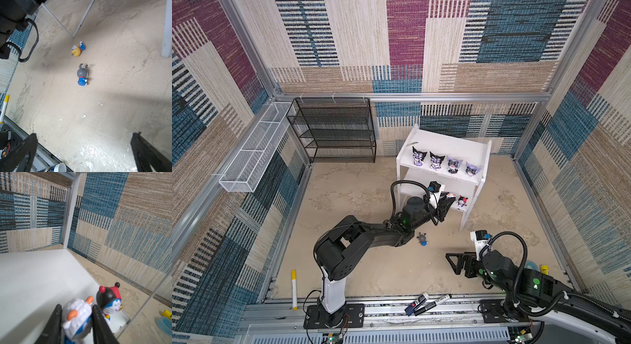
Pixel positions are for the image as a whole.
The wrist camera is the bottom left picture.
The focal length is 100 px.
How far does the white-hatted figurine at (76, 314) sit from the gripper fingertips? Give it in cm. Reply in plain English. The separation between the fingertips and the white-hatted figurine at (76, 314) measures 1.9 centimetres.
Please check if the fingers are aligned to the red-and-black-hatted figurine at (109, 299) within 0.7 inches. no
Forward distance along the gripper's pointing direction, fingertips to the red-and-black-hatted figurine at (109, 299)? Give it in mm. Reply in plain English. For the fingertips to be even with the red-and-black-hatted figurine at (109, 299), the arm must advance 10 millimetres.
